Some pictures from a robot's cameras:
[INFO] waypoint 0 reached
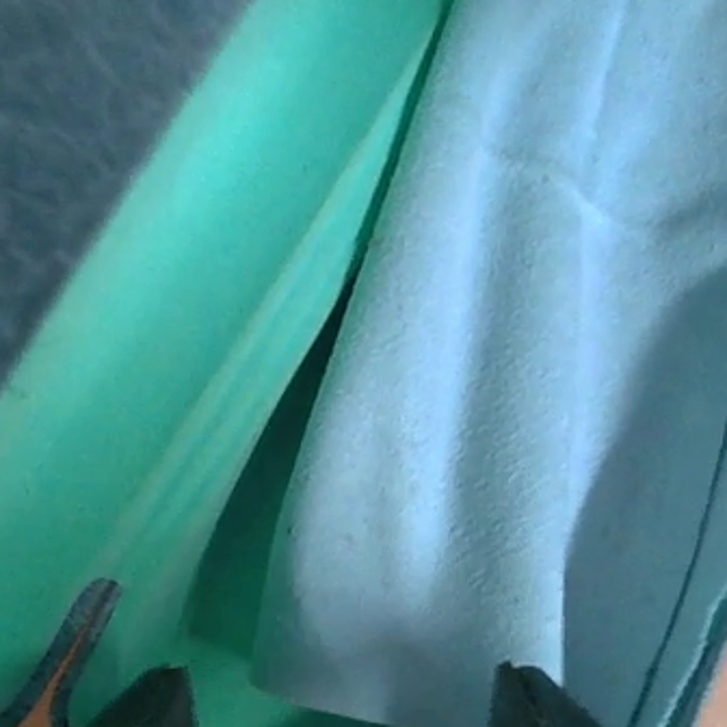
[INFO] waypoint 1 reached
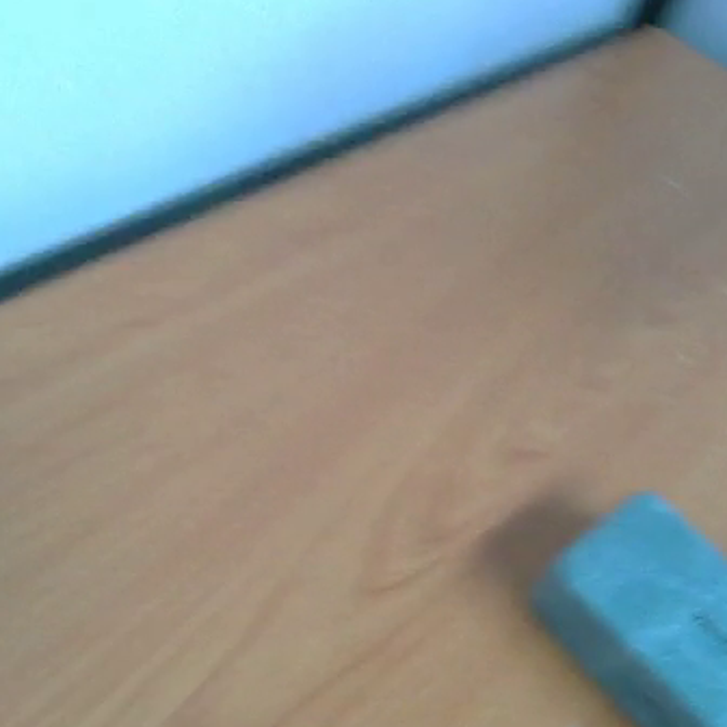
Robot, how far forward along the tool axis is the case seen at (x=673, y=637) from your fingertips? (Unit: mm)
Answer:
About 164 mm.
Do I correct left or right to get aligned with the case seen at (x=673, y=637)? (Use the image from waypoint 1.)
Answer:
Right.
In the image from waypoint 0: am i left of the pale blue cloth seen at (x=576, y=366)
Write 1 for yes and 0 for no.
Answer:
1
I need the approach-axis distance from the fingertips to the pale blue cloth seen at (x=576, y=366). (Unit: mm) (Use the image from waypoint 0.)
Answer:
About 38 mm.
